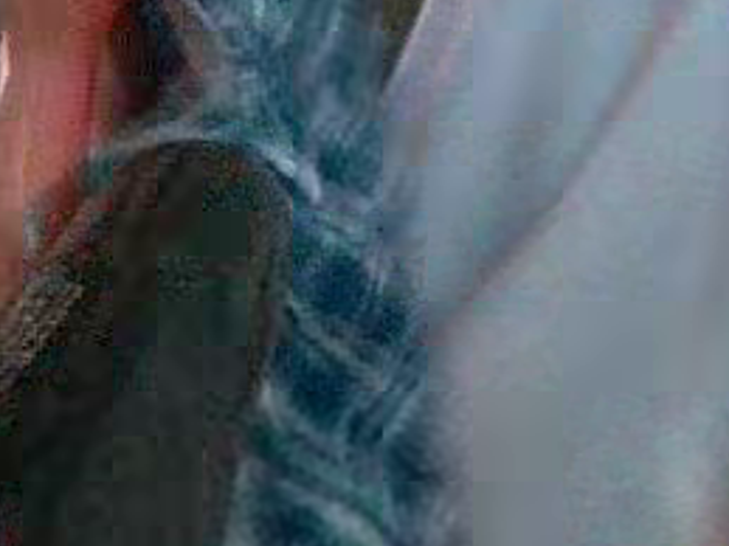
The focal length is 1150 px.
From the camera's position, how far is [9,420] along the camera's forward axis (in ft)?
0.23

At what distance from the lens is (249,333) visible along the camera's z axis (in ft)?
0.30

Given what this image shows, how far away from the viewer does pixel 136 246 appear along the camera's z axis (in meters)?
0.08

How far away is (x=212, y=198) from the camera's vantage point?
91 millimetres

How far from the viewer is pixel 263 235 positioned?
0.316 ft

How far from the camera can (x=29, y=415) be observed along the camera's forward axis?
6.9cm

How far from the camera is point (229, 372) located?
89 millimetres
